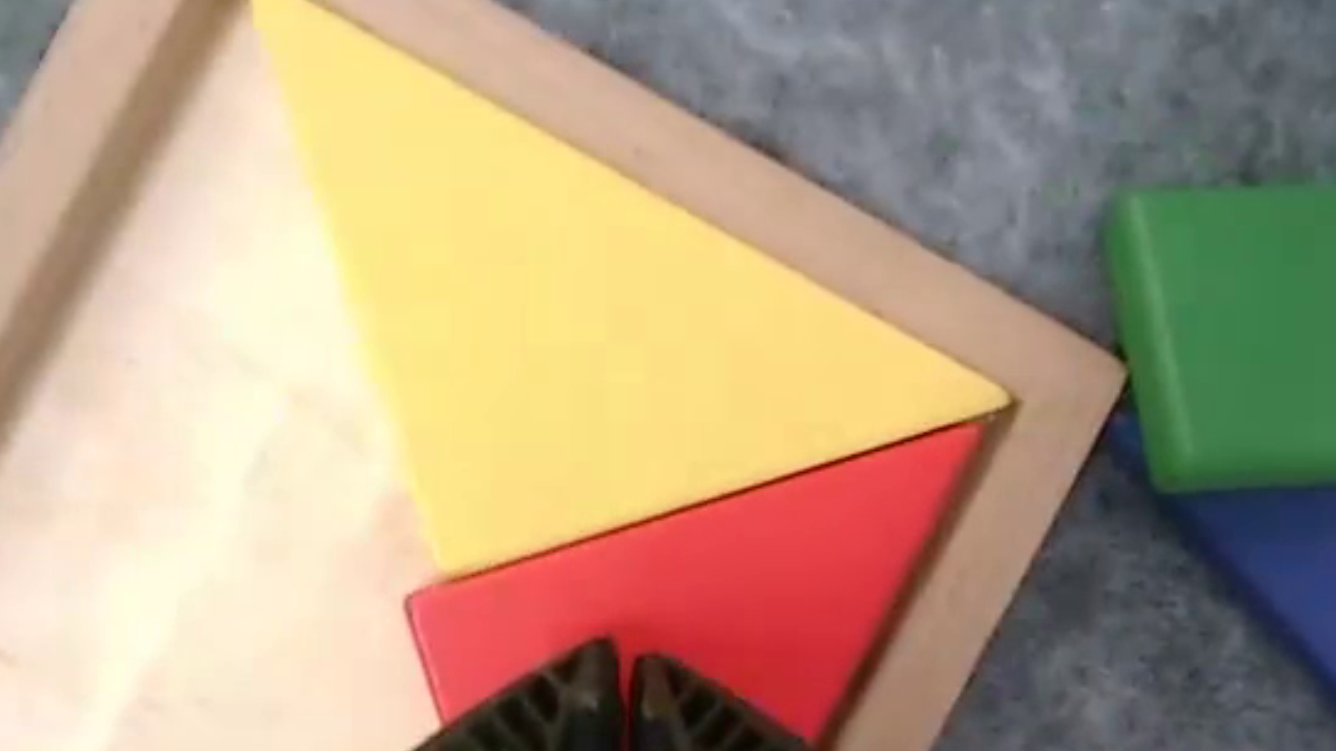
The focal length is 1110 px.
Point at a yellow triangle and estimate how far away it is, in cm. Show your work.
Position in the image: (595, 364)
Edge pixels: (429, 543), (631, 183)
Apparent size = √((631 − 429)² + (543 − 183)²) = 413 px
True size ≈ 4.7 cm
Depth = focal length × true size / apparent size = 1110 × 4.7 / 413 = 12.6 cm
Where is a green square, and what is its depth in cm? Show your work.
Position in the image: (1283, 322)
Edge pixels: (1280, 188), (1297, 484)
Apparent size = √((1297 − 1280)² + (484 − 188)²) = 296 px
True size ≈ 3.5 cm
Depth = focal length × true size / apparent size = 1110 × 3.5 / 296 = 13.1 cm
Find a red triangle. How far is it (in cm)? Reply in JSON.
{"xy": [769, 585], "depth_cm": 13.0}
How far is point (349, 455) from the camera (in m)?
0.132
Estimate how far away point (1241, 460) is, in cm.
12.3
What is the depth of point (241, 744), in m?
0.134
